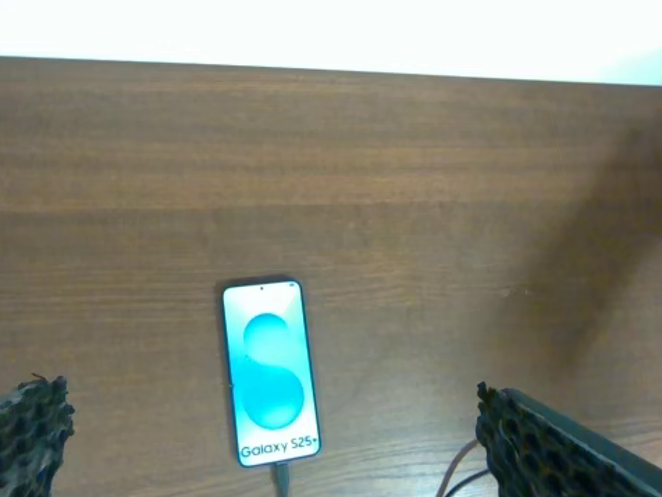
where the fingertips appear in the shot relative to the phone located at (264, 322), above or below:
Below
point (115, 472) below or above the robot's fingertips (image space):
Below
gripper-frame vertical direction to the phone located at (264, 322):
Down
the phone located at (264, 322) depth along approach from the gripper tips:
27.0 centimeters
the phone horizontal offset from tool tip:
Left 1.7 centimeters
